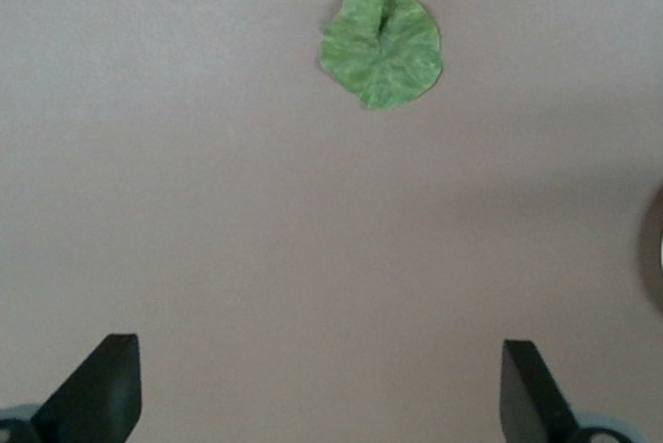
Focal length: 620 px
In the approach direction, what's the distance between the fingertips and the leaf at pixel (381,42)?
roughly 425 mm
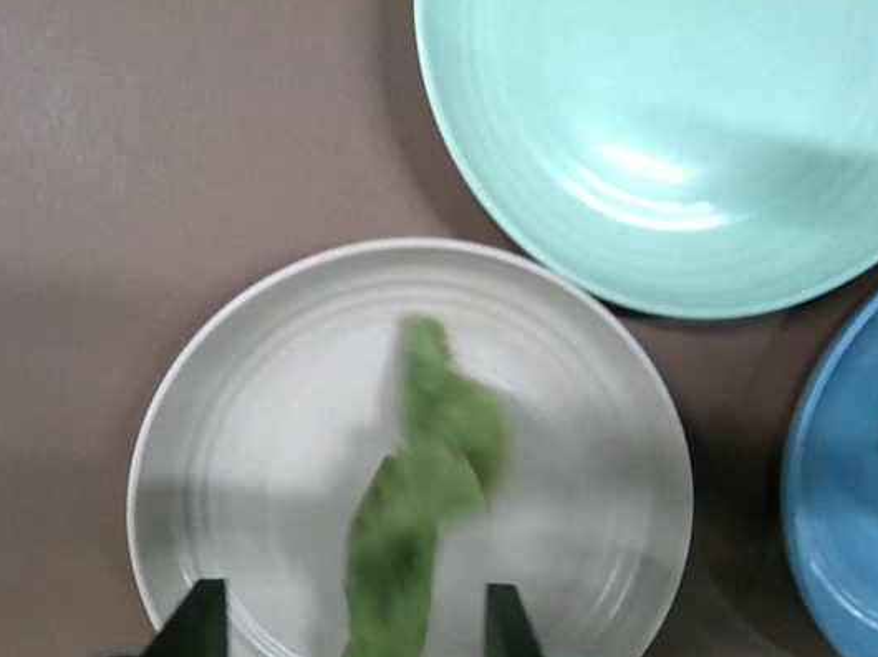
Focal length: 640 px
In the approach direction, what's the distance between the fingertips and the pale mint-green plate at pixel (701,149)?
roughly 70 mm
